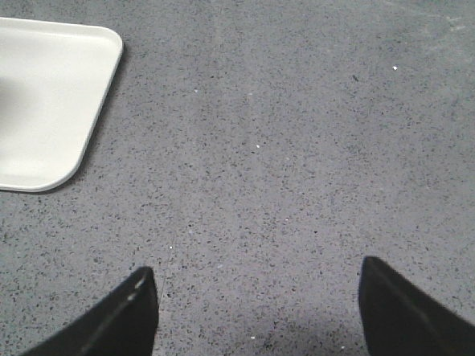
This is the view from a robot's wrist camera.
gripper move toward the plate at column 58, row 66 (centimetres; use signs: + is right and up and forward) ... -21.6, +3.9, +34.5
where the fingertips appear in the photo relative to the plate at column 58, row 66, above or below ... below
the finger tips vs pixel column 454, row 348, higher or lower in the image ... higher
